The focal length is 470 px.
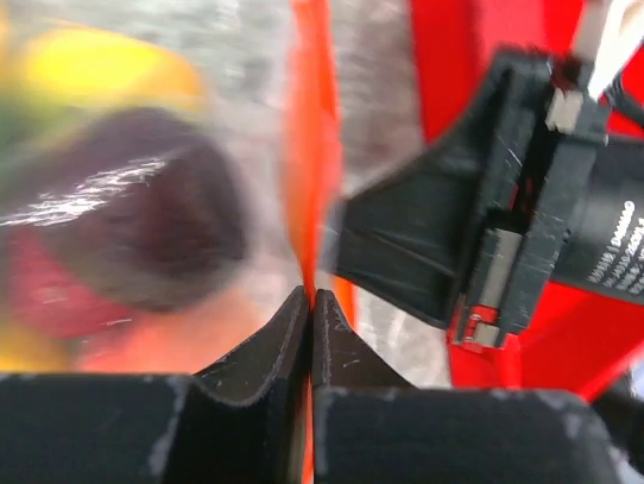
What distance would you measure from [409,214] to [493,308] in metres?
0.047

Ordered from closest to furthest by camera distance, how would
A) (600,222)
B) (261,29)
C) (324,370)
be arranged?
1. (324,370)
2. (600,222)
3. (261,29)

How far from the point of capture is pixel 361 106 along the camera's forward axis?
1.038 ft

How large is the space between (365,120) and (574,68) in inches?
7.72

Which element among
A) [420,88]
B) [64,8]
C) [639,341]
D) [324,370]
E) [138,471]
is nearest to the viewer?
[138,471]

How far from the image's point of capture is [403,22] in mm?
324

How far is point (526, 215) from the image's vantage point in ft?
0.488

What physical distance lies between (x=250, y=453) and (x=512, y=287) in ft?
0.398

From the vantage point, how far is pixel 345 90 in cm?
30.8

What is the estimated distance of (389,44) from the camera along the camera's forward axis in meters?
0.320

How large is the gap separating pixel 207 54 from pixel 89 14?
0.059m

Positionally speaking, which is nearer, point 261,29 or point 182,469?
point 182,469

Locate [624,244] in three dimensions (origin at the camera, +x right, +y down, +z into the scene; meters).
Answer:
(0.093, 0.001, 0.140)

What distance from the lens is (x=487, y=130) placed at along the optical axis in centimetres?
15.0

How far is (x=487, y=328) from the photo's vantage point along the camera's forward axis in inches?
6.29

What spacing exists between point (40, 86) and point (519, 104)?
0.200 metres

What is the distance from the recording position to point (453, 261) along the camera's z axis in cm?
17.3

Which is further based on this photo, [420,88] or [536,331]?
[536,331]

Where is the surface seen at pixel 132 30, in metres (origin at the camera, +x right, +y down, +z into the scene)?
(-0.096, -0.108, 0.237)

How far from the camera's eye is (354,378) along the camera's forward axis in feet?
0.258

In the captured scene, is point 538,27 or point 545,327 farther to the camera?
point 545,327

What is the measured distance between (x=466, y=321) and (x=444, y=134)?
65mm

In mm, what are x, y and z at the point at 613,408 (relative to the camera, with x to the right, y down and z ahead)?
(310, 177, 482)
